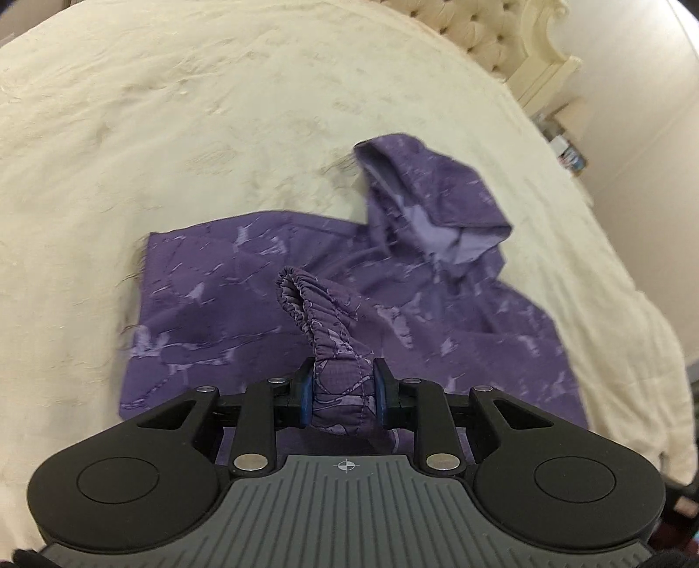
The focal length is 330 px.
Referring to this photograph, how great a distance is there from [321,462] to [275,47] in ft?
2.03

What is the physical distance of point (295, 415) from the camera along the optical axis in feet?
0.31

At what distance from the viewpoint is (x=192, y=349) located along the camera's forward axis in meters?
0.18

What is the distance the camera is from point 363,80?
1.687 feet

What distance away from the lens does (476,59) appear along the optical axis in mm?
1156

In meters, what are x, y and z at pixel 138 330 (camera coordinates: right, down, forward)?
(-0.127, 0.020, 0.164)

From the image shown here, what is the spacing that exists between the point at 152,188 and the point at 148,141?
5.9 cm

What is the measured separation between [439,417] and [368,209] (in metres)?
0.28

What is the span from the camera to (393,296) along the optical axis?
0.29 metres

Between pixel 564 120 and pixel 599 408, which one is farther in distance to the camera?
pixel 564 120

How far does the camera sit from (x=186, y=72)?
0.978 feet

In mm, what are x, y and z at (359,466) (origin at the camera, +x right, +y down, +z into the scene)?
(2, 35, 61)

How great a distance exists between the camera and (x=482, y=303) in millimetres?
334

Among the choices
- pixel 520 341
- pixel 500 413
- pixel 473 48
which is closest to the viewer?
pixel 500 413

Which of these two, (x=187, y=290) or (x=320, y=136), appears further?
(x=320, y=136)

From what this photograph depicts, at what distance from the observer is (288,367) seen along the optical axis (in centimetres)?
20.8

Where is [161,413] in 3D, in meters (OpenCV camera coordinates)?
(-0.054, 0.033, 0.077)

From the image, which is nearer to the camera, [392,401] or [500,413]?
[500,413]

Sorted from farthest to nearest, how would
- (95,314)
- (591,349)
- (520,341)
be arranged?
(591,349) → (520,341) → (95,314)

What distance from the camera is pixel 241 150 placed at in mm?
281

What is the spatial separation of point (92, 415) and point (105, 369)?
3.2 cm

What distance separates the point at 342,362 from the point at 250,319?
0.09m

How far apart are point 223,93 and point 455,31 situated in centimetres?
136.6
